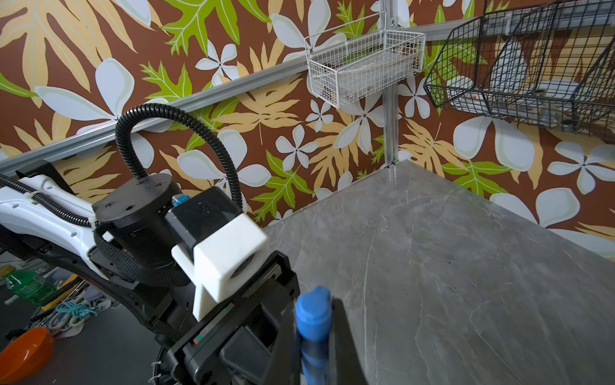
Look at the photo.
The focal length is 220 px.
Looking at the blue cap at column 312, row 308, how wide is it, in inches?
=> 0.5 inches.
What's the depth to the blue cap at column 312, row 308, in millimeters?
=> 76 millimeters.
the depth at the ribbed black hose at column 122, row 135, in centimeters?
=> 15.9 centimeters.
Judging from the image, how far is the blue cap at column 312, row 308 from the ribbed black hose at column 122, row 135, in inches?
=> 7.0 inches.
